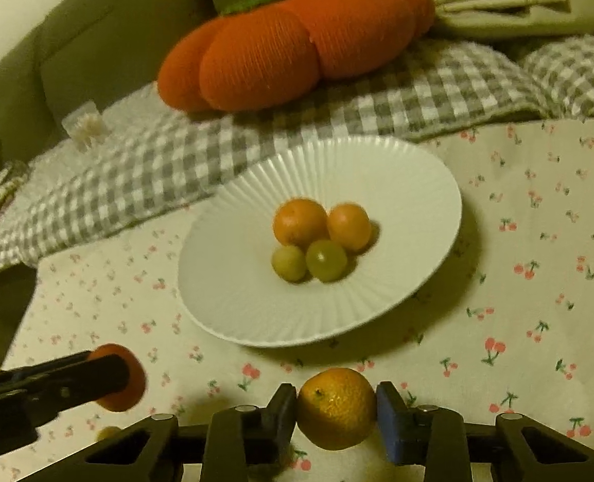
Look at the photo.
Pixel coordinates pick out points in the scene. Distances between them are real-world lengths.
the point at <45, 127> → the point at <527, 8> length - 48.5 inches
the point at <495, 84> or the point at <45, 127> farther away - the point at <45, 127>
depth at the point at <17, 191> - 32.2 inches
